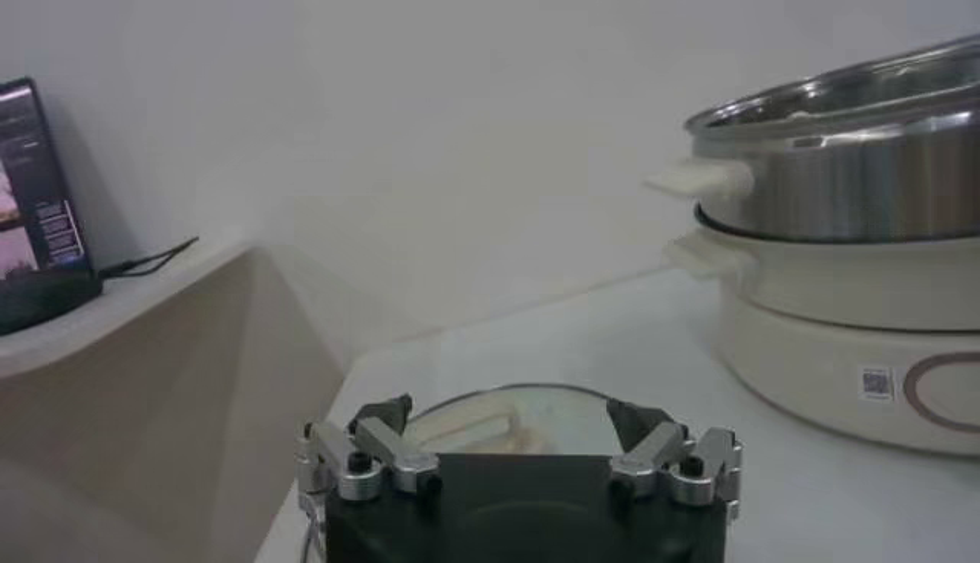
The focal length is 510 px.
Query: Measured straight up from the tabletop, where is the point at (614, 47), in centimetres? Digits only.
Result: 29.5
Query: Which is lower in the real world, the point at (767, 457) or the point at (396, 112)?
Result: point at (767, 457)
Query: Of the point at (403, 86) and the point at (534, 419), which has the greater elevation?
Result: point at (403, 86)
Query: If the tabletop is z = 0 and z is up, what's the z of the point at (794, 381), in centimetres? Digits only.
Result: 4.0
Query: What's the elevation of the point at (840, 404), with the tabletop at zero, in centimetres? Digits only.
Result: 3.5
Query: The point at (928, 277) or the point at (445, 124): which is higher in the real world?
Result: point at (445, 124)
